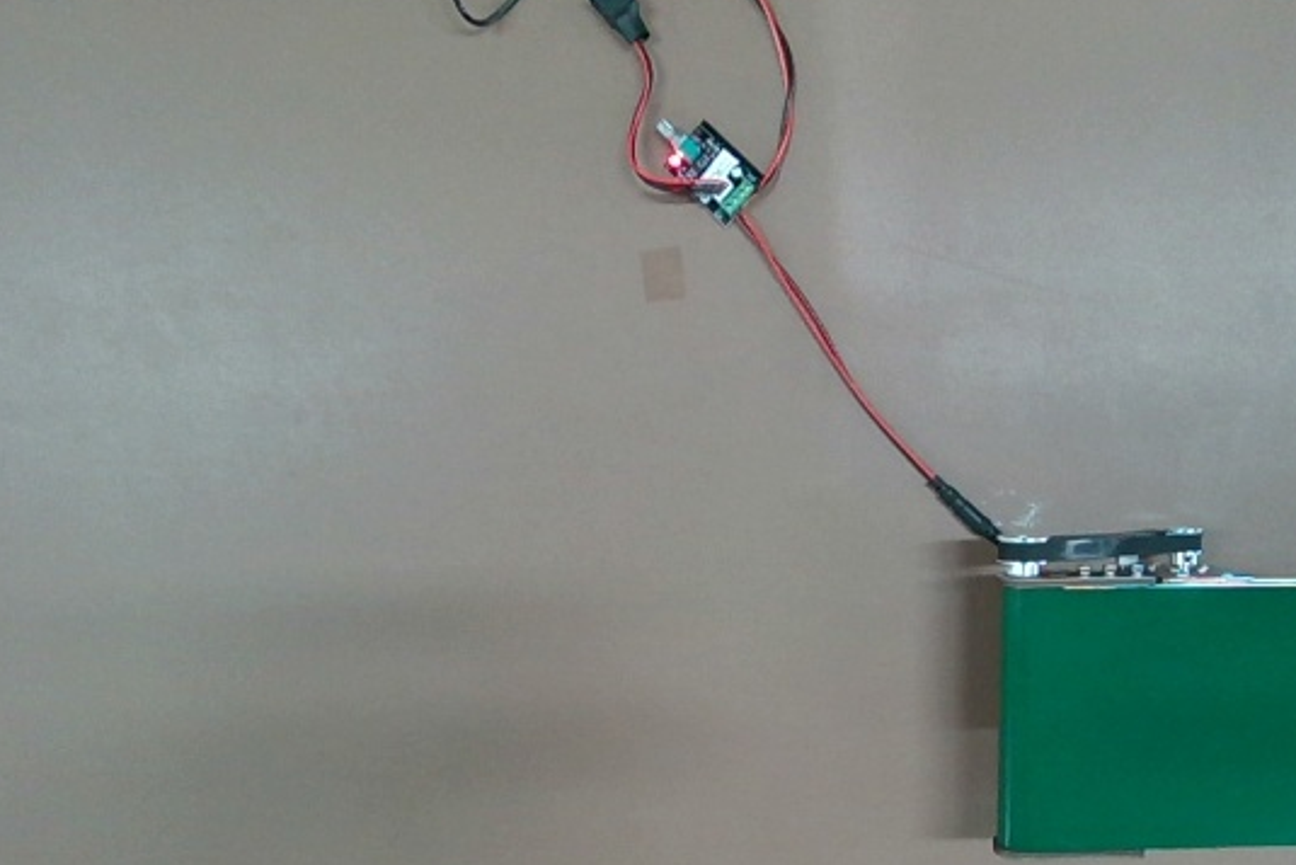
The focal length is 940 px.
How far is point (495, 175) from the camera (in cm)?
54.0
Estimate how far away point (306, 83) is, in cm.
53.3
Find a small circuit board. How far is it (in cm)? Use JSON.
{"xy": [698, 156], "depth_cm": 53.0}
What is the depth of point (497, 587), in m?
0.572
